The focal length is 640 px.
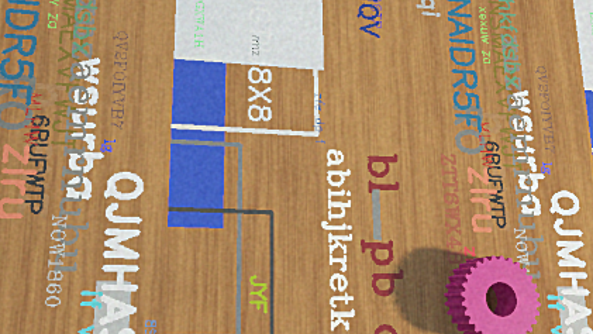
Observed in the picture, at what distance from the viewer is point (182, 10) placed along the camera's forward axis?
22.5 cm

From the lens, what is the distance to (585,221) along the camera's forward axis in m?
0.247

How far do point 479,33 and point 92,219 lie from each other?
0.162 m

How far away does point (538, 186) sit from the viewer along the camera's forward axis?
246 mm

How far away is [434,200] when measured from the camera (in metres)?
0.234

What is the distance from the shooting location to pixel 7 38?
20.8 centimetres

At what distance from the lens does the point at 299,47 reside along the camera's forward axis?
23.4cm

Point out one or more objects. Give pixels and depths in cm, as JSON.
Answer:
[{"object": "gear", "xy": [507, 296], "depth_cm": 22.5}]

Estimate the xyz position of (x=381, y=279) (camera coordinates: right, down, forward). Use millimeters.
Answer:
(29, 38, 223)

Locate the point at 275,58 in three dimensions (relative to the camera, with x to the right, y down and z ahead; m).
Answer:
(-0.008, -0.039, 0.230)

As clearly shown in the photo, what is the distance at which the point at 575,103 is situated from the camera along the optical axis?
0.846 ft

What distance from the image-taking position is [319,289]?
216 millimetres
